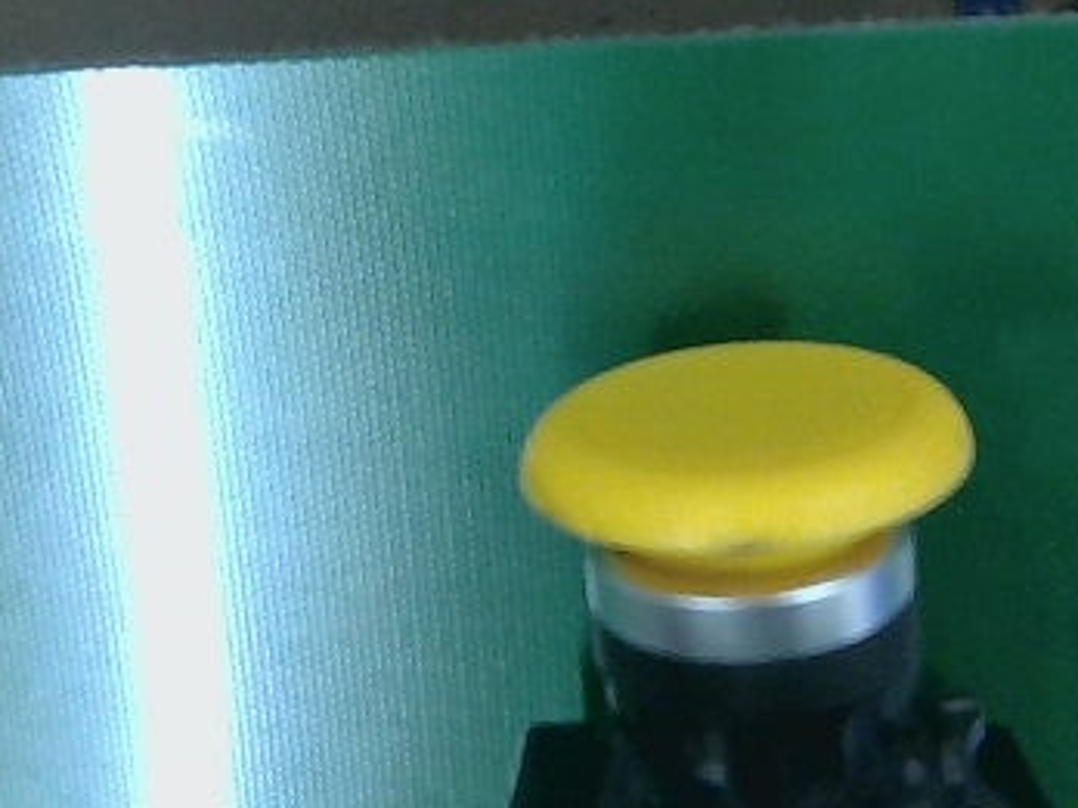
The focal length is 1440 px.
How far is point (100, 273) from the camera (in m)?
0.154
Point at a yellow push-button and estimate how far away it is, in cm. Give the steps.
Position in the image: (754, 462)
Opposite edges: (525, 462), (971, 462)
Size in pixels = 971 - 525 = 446 px
True size ≈ 4.1 cm
Depth = focal length * true size / size in pixels = 1440 * 4.1 / 446 = 13.2 cm
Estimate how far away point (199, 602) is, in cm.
16.2
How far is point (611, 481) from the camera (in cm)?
12.6
